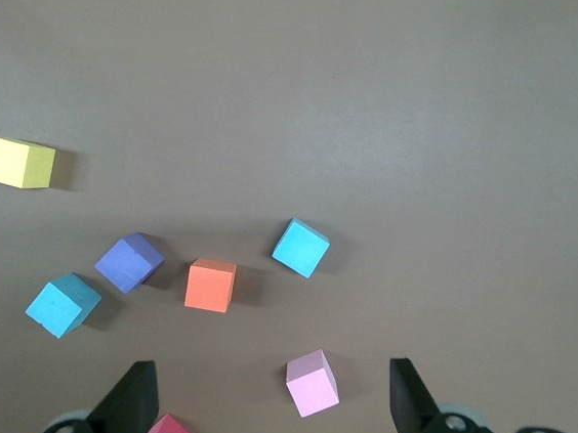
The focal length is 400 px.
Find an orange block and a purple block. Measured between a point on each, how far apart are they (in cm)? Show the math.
Orange block: pixel (210, 283), depth ≈ 55.6 cm
Purple block: pixel (311, 378), depth ≈ 57.4 cm
Difference in the image plane ≈ 20.0 cm
Depth difference = 57.4 − 55.6 = 1.8 cm
Straight-line distance = √(difference in the image plane² + depth difference²) = √(20.0² + 1.8²) = 20.1 cm
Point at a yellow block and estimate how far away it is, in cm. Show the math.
Location: (9, 162)
Opposite edges: (11, 186), (19, 140)
Size in the image = √((19 − 11)² + (186 − 140)²) = 47 px
True size ≈ 6.4 cm
Distance from the camera = focal length × true size / size in the image = 400 × 6.4 / 47 = 54.5 cm
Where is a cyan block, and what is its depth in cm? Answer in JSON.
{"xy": [65, 303], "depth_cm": 55.9}
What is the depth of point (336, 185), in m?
0.60
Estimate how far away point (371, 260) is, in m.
0.62
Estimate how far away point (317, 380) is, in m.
0.57
